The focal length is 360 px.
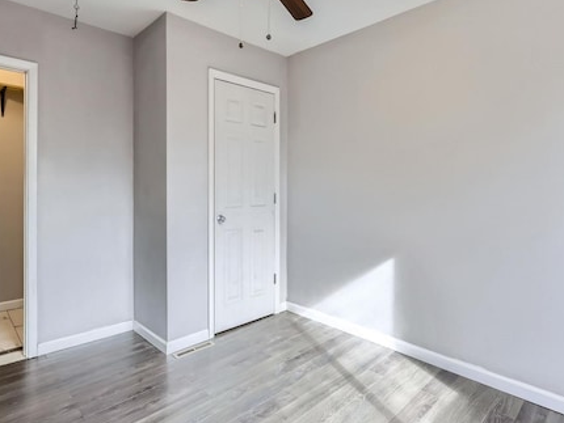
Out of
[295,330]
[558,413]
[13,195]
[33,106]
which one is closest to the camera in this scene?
[558,413]

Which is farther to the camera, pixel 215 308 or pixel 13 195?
pixel 13 195

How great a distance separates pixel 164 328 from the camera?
8.88 ft

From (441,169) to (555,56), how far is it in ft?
2.82

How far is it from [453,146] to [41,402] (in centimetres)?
292

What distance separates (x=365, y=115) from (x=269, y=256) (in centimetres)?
154

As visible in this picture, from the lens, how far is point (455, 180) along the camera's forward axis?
2.26 m

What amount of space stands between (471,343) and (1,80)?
450cm

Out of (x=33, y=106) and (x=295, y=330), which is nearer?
(x=33, y=106)

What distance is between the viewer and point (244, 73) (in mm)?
3035

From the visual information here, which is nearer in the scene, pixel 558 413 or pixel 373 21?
pixel 558 413

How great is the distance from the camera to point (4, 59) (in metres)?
2.46

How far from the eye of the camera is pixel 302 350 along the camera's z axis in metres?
2.71

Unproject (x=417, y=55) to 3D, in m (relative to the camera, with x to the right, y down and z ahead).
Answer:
(0.96, -1.10, 2.39)

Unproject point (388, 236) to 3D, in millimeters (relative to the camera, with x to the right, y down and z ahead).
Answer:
(811, 180, 2644)

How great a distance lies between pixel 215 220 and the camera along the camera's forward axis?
292 cm

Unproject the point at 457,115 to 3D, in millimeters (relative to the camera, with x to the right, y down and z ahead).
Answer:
(1144, -628, 2227)

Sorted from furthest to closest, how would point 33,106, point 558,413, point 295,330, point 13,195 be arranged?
point 13,195
point 295,330
point 33,106
point 558,413

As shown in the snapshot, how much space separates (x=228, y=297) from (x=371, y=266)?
122 cm

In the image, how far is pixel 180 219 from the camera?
8.85ft

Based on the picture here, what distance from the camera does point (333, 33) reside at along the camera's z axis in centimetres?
282

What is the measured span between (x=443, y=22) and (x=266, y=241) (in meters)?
2.24

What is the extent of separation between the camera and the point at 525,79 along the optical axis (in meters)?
1.93
